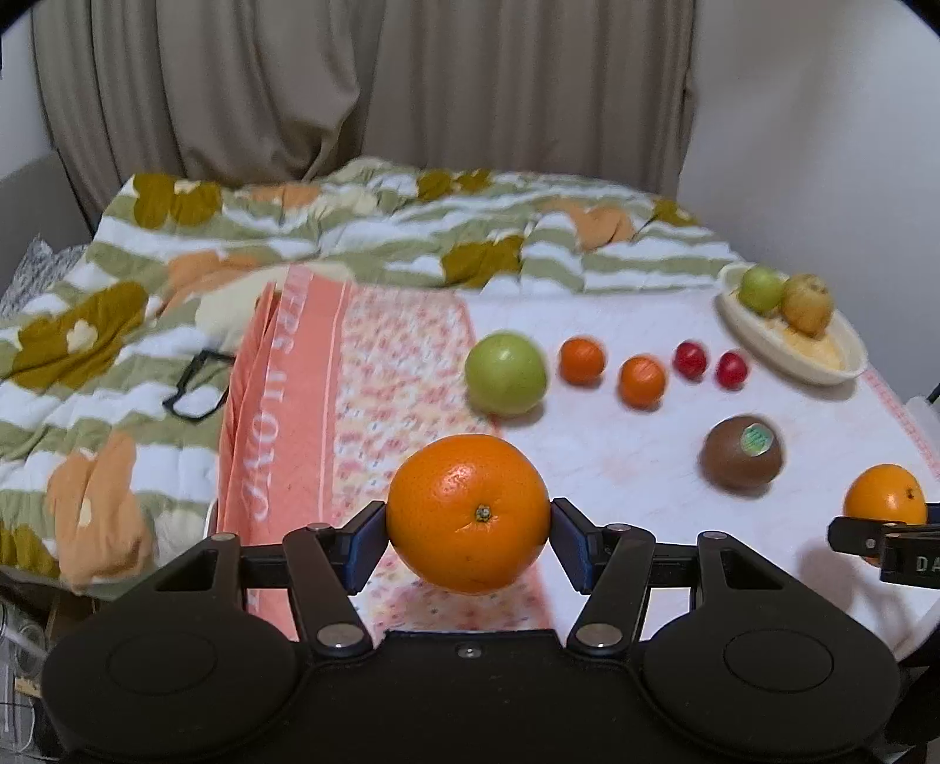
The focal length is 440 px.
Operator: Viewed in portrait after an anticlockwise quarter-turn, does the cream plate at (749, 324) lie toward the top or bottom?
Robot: top
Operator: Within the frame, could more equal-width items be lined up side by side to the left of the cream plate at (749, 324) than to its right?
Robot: yes
